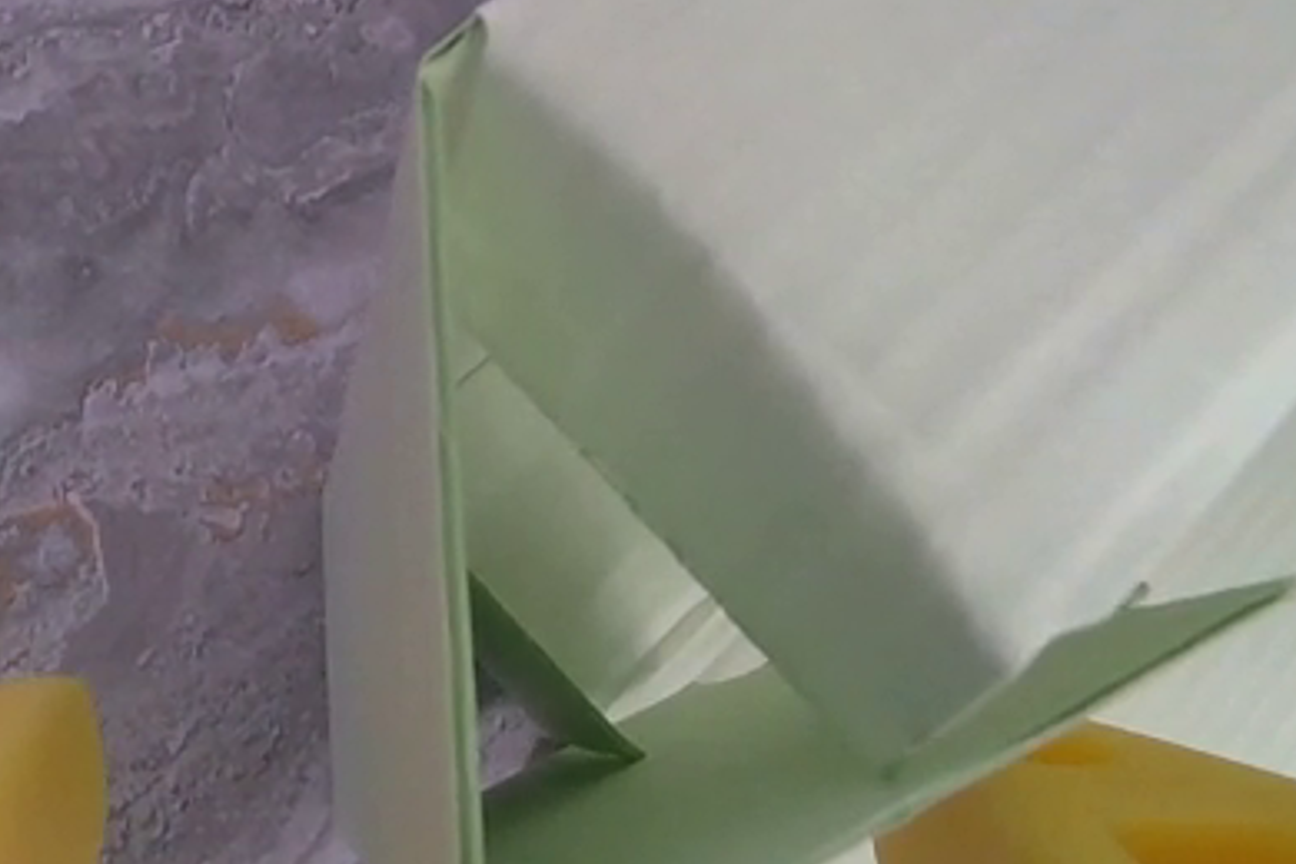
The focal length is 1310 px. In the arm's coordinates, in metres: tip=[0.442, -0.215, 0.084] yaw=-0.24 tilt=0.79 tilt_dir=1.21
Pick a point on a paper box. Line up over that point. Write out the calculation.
Paper box: at (888, 227)
Going straight down, the gripper lands at: (414, 737)
Offset right in the image ≈ 0.014 m
Offset up in the image ≈ 0.024 m
Image right, in the arm's axes = (cos(yaw), sin(yaw)) = (cos(-0.24), sin(-0.24)) = (0.971, -0.238)
Image up, in the arm's axes = (-sin(yaw), cos(yaw)) = (0.238, 0.971)
Move = offset right × image right + offset up × image up = 0.014 × (0.971, -0.238) + 0.024 × (0.238, 0.971) = (0.019, 0.020) m
New position = tip + move = (0.442, -0.215) + (0.019, 0.020) = (0.461, -0.195) m
Distance to move = √(0.019² + 0.020²) = 0.028 m
Lined up to begin with (within 0.02 m)? 0.028 ≥ 0.02, so no
